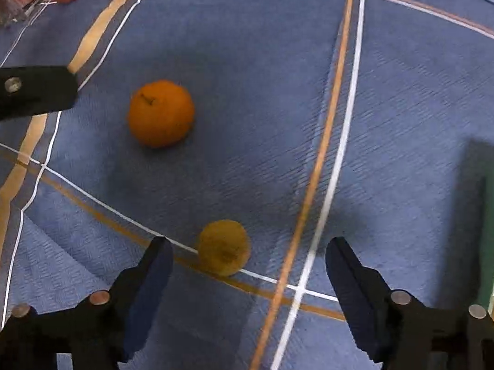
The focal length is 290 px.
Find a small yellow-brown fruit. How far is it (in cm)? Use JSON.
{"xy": [223, 247], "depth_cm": 12.3}
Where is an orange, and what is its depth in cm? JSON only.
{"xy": [160, 113], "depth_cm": 14.6}
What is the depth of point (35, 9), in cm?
31.2
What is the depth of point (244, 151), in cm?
15.7
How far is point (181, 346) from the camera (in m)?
0.124
